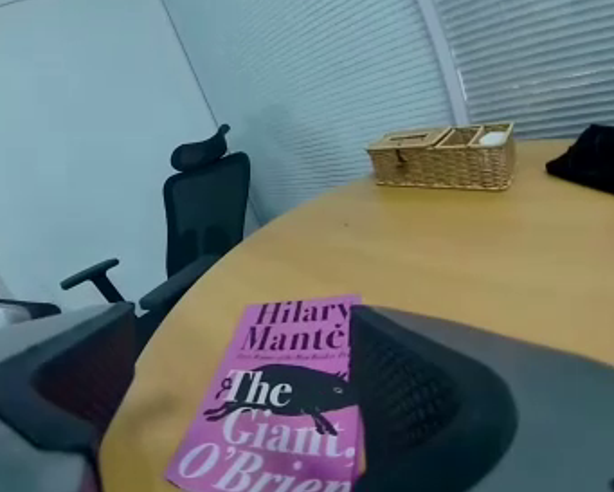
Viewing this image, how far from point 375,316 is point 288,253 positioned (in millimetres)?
456

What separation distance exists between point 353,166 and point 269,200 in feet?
1.78

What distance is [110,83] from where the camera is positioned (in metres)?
0.88

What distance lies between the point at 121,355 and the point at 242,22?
3.663 feet

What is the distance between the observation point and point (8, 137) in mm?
668

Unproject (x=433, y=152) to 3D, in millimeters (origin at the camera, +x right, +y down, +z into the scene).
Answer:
(253, -169, 510)

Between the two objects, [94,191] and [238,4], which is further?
[94,191]

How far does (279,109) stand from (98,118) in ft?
2.78

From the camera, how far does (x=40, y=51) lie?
0.64m

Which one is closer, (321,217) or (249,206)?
(321,217)

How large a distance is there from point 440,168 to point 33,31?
5.544 ft

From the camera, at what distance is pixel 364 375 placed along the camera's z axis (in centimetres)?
9.3

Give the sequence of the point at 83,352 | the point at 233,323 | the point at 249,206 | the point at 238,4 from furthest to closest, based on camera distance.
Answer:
the point at 249,206, the point at 238,4, the point at 233,323, the point at 83,352

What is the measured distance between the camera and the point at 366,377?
3.62 inches

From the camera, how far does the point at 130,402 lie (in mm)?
318

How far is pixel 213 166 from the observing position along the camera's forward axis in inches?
39.33

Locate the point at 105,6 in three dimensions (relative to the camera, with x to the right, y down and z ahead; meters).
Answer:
(-0.952, -1.130, 0.741)

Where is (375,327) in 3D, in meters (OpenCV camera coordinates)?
(0.021, 0.025, 0.086)

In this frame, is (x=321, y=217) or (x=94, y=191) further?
(x=94, y=191)

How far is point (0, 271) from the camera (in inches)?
30.49

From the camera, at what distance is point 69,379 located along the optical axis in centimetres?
5.0

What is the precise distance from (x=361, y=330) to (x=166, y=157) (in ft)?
4.29

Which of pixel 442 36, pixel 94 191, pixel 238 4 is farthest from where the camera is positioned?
pixel 94 191
